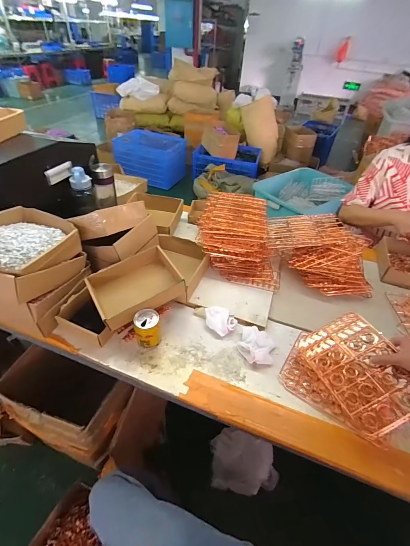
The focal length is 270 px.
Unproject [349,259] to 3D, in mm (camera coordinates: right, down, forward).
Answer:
(411, -39, 764)

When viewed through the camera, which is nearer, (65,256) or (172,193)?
(65,256)

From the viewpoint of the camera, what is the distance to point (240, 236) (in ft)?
2.536

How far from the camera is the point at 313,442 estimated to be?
55.3 cm

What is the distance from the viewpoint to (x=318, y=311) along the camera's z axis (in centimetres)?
77.9

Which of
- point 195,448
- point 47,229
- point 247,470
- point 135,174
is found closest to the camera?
point 47,229

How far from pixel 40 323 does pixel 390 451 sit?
0.797 meters

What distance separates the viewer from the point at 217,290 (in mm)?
795

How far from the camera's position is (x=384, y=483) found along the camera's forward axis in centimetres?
50.3

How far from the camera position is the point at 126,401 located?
0.853 meters

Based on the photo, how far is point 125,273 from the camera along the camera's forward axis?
2.394 feet

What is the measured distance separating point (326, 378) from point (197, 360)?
0.291 meters

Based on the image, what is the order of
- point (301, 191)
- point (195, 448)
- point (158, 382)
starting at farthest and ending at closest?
1. point (301, 191)
2. point (195, 448)
3. point (158, 382)

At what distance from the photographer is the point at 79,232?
69.5 centimetres

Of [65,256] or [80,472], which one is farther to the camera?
[80,472]

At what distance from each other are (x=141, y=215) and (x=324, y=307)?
60.5 centimetres

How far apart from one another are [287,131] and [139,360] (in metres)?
2.412

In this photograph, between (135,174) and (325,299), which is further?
(135,174)

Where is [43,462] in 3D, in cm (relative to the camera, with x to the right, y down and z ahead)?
(-67.1, 78.5, 109.9)

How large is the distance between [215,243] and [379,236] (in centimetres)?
70.7

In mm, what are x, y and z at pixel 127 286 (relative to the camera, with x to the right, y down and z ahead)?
(-220, 39, 744)

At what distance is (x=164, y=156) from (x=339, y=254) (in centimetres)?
191.5

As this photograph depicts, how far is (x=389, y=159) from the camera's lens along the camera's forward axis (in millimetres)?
972
